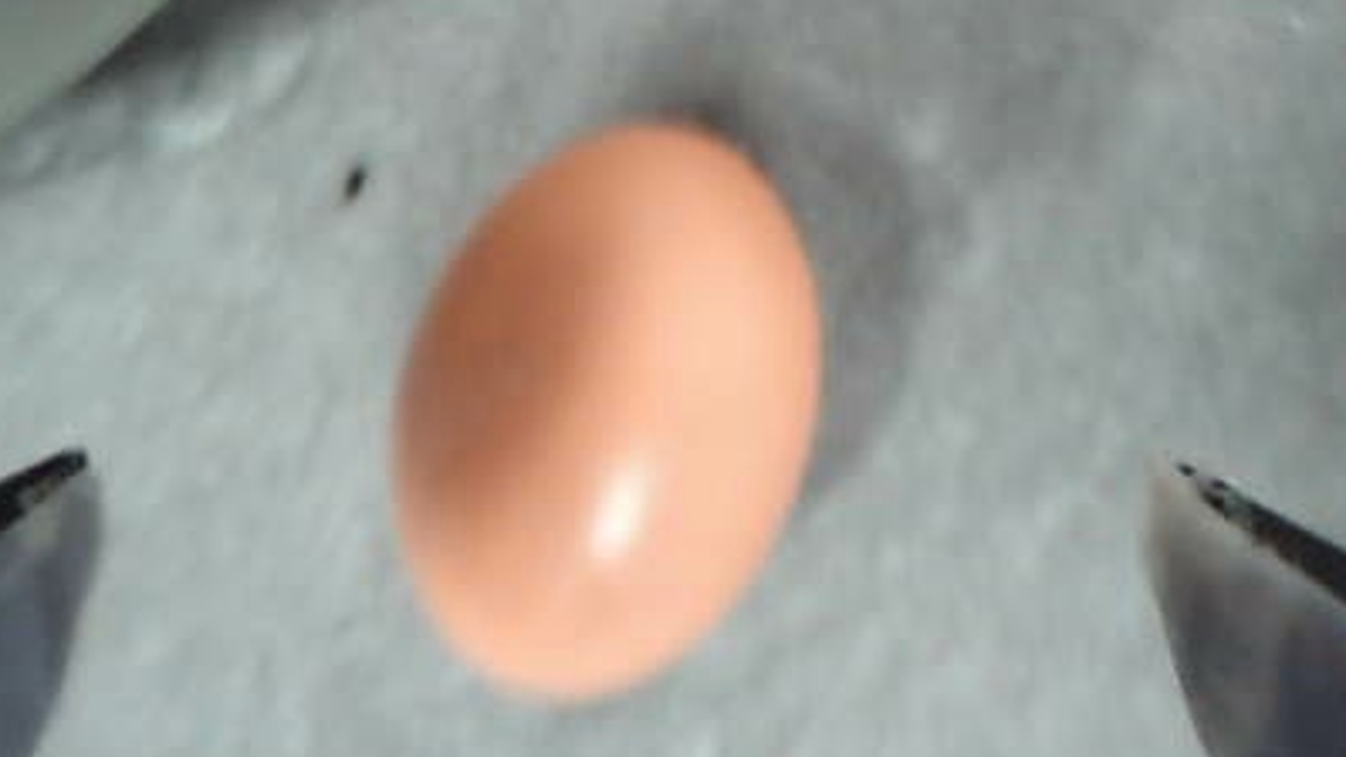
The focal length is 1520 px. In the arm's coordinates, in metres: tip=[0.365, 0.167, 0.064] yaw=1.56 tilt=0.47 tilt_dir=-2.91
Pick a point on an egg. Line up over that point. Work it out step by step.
Egg: at (613, 407)
Spot straight below the gripper: (669, 482)
Gap right in the image ≈ -0.005 m
Gap up in the image ≈ 0.007 m
Image right, in the arm's axes = (cos(yaw), sin(yaw)) = (cos(1.56), sin(1.56)) = (0.011, 1.000)
Image up, in the arm's axes = (-sin(yaw), cos(yaw)) = (-1.000, 0.011)
Move = gap right × image right + gap up × image up = -0.005 × (0.011, 1.000) + 0.007 × (-1.000, 0.011) = (-0.007, -0.005) m
New position = tip + move = (0.365, 0.167) + (-0.007, -0.005) = (0.358, 0.162) m
Distance to move = √((-0.007)² + (-0.005)²) = 0.009 m
Lined up before moving (within 0.02 m)? 0.009 < 0.02, so yes
